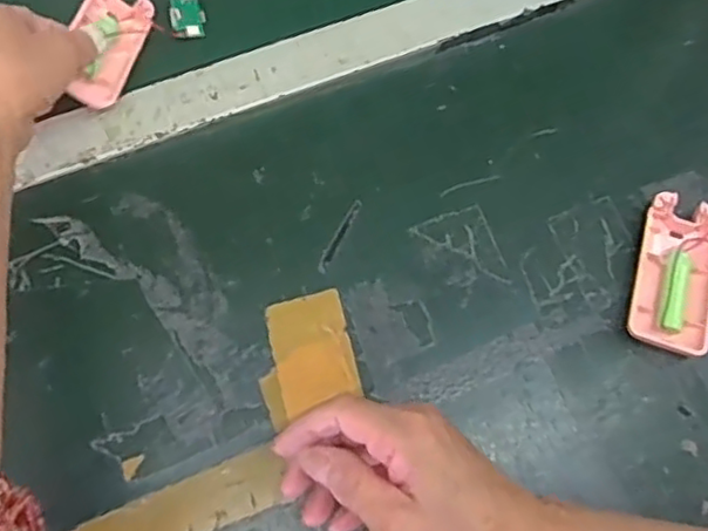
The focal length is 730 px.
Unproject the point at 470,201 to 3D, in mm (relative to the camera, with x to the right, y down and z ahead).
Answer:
(74, -43, 464)

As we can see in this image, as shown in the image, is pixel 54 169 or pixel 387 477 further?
pixel 54 169

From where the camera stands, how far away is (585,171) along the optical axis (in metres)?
0.47

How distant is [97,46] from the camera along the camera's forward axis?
43.9 cm

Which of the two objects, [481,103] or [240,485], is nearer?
[240,485]

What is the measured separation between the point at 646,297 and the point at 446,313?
0.12 metres

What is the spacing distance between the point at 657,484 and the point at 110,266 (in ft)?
1.09

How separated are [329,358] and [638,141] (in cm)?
25.0

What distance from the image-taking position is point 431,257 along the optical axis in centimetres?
45.5

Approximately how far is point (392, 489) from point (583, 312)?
16.3 cm

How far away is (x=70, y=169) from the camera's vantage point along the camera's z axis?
45.8 cm

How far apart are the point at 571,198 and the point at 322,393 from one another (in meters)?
0.20

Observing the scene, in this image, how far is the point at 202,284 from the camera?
0.44 meters

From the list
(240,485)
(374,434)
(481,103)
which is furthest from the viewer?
(481,103)

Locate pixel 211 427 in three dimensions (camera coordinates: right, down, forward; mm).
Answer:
(-79, 86, 423)

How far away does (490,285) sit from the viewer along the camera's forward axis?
1.477 ft

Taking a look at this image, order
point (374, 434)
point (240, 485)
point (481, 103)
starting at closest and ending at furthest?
1. point (374, 434)
2. point (240, 485)
3. point (481, 103)

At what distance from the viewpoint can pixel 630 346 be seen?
440 mm

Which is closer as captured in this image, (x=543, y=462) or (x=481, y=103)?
(x=543, y=462)

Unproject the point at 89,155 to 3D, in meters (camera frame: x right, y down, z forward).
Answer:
(-0.168, -0.072, 0.459)

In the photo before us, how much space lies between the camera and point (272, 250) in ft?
1.48

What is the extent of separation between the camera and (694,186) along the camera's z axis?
18.53 inches

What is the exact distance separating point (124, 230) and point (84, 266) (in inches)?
1.22
